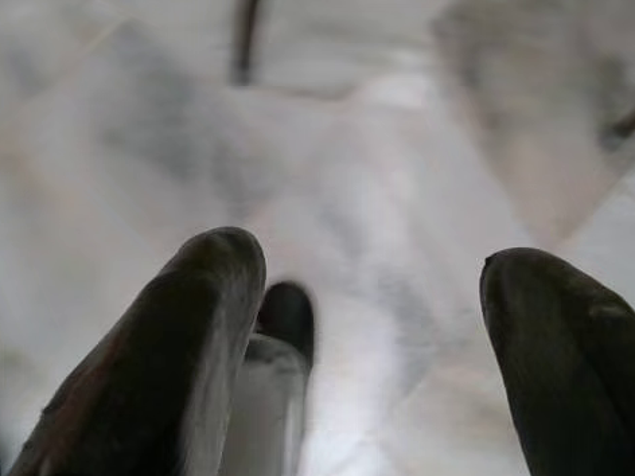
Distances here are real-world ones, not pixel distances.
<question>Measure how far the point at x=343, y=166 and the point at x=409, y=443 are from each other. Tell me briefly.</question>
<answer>33.3 cm or so.</answer>
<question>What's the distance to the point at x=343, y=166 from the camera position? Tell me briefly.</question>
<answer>Somewhere near 63.6 cm.</answer>
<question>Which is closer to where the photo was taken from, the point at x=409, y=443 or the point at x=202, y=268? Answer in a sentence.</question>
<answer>It looks like the point at x=202, y=268 is nearer.</answer>
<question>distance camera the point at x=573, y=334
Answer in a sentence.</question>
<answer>That's 6.9 cm.</answer>
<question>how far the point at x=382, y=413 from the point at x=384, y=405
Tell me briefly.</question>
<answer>~0.9 cm</answer>
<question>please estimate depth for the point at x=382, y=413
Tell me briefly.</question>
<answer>62.5 cm from the camera.</answer>
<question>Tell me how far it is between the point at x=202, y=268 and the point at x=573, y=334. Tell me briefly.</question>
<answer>approx 5.1 cm</answer>
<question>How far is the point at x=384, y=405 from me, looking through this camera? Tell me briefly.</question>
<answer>Close to 62.6 cm.</answer>
